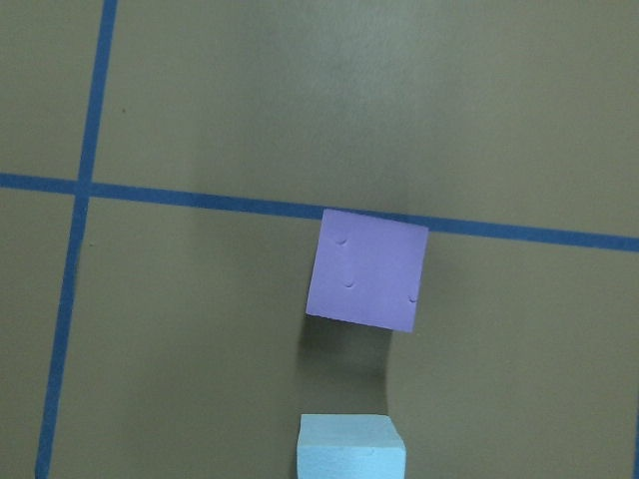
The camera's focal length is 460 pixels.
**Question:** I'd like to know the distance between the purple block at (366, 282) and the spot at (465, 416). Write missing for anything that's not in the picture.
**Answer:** 13.3 cm.

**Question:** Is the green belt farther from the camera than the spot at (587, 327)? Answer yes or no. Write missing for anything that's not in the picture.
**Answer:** missing

